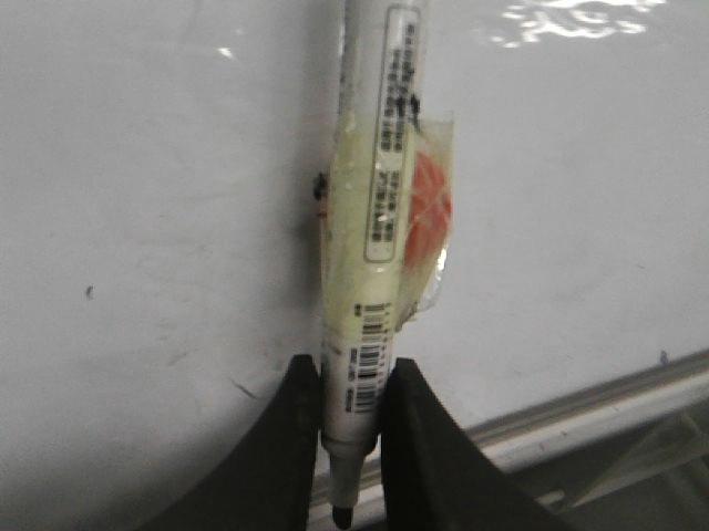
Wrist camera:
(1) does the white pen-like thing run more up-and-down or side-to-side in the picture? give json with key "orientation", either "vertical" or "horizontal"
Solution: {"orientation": "vertical"}
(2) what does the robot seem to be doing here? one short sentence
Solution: it seems to be handling a white pen-like stick over a pale surface.
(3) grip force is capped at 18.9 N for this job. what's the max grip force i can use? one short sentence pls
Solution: the grip force is capped at 18.9 N.
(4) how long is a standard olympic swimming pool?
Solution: 50 metres
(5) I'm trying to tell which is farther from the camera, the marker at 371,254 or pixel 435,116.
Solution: Pixel 435,116.
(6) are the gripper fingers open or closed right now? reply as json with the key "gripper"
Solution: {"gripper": "closed"}
